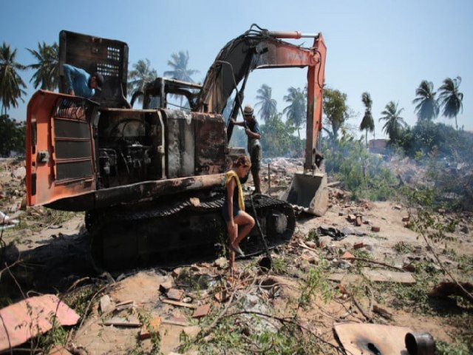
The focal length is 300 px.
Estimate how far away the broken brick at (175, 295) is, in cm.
360.0
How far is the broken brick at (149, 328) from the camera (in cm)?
284.0
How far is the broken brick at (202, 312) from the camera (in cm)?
318.6
